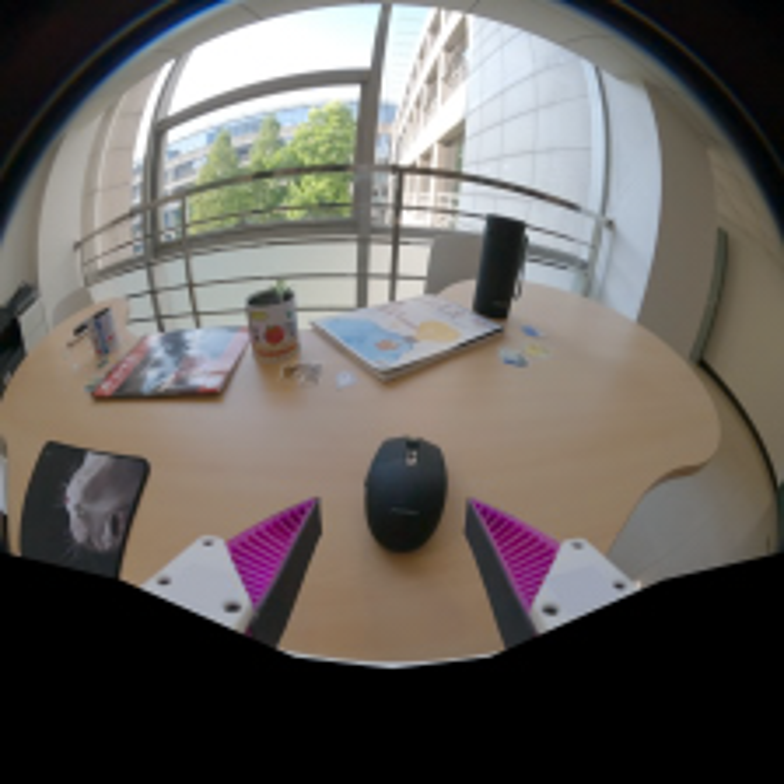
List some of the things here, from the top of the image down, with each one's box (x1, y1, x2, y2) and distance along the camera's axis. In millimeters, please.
- black cylindrical speaker: [472, 214, 528, 318], 498 mm
- white chair: [424, 231, 483, 294], 1205 mm
- white patterned mug: [245, 290, 298, 360], 376 mm
- red magazine: [91, 326, 248, 399], 386 mm
- small sticker: [525, 340, 550, 357], 498 mm
- small sticker: [280, 364, 322, 385], 389 mm
- small sticker: [336, 371, 357, 388], 383 mm
- black computer mouse: [364, 438, 448, 553], 215 mm

